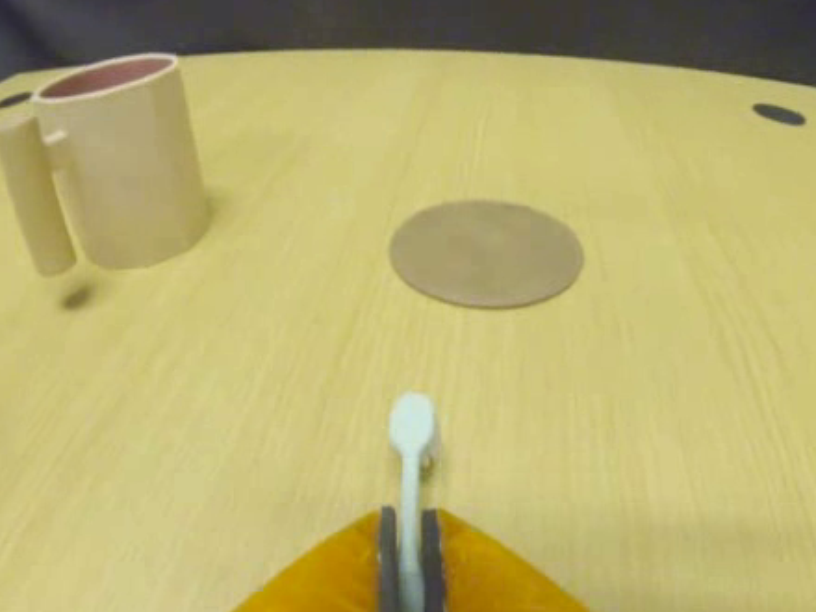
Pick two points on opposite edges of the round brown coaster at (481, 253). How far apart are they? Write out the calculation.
Real size ≈ 9.6 cm
Opposite edges: (390, 254), (583, 254)
Size in pixels = 583 − 390 = 193 px
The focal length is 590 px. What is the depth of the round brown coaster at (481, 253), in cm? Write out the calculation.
Depth = focal length × real size / size in pixels = 590 × 9.6 / 193 = 29.3 cm
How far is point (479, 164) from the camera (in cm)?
37.8
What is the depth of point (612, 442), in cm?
18.9
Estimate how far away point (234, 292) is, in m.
0.271
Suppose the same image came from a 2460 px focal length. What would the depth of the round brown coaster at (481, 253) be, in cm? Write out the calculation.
Depth = focal length × real size / size in pixels = 2460 × 9.6 / 193 = 122.4 cm
